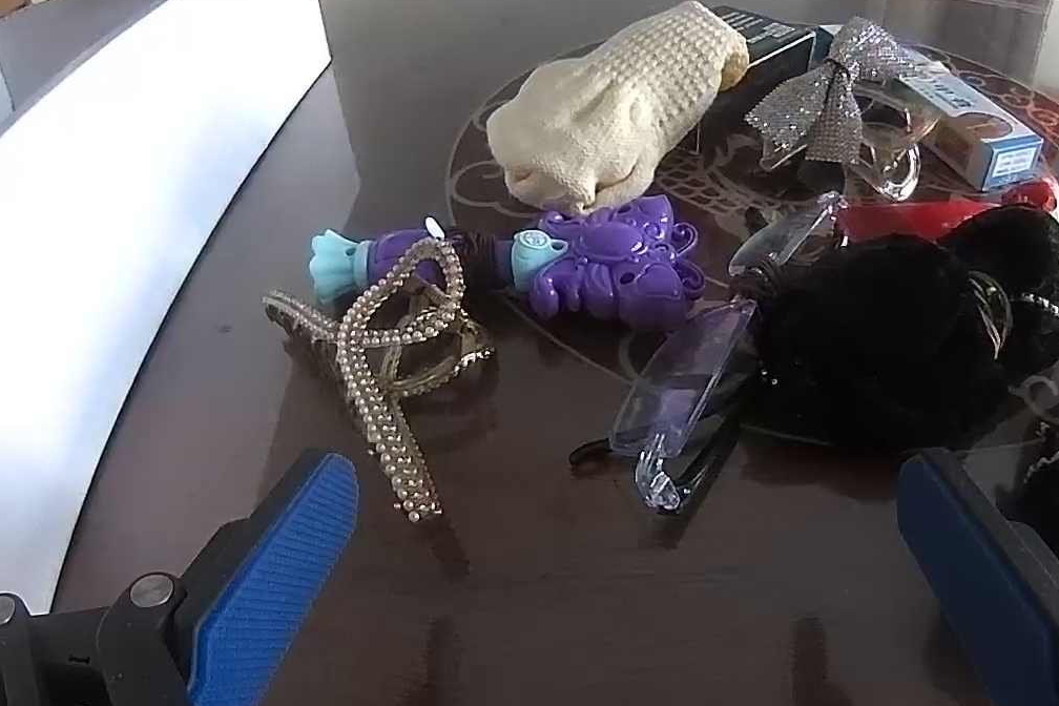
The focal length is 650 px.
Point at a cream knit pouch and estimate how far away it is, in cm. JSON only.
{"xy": [618, 107], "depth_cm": 21.5}
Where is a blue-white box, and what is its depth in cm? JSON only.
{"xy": [985, 139], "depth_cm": 23.9}
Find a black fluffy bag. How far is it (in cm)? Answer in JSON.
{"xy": [891, 338], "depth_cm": 14.6}
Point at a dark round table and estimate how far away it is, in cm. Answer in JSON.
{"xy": [597, 675], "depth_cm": 11.9}
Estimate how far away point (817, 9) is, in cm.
43.7
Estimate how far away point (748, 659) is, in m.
0.12
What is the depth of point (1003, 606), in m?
0.06
